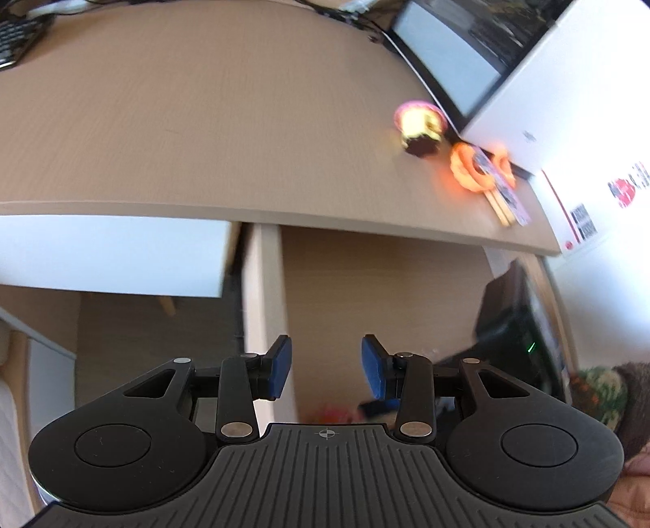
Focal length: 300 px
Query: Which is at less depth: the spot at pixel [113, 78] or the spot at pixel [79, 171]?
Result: The spot at pixel [79, 171], by the look of it.
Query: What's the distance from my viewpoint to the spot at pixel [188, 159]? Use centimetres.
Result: Roughly 22.6 centimetres.
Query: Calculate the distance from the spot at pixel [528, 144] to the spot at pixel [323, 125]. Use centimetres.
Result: I get 30.0 centimetres.
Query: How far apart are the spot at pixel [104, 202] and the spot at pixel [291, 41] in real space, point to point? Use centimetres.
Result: It's about 41.1 centimetres.
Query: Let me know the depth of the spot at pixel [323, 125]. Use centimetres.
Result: I'd estimate 30.9 centimetres.
